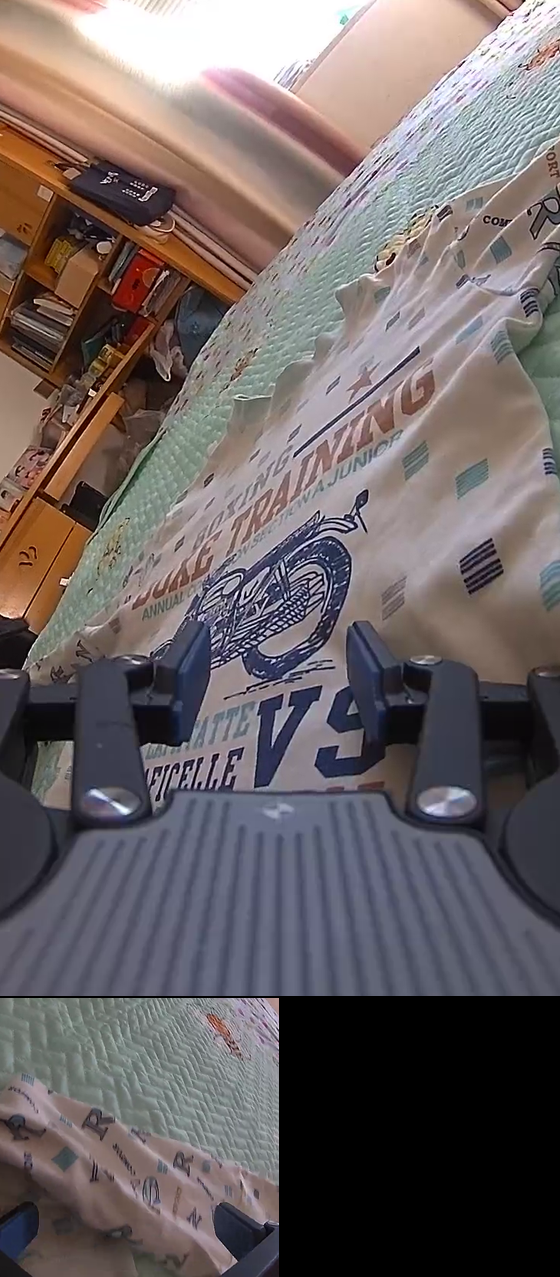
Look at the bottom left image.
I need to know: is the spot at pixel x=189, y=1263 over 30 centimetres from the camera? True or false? false
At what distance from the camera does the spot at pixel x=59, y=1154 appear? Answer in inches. 6.0
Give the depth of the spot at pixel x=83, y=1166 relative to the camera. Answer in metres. 0.157
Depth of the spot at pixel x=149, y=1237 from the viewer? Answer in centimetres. 18.1
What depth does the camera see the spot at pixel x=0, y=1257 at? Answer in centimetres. 7.3
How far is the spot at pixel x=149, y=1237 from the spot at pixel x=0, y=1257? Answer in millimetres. 120
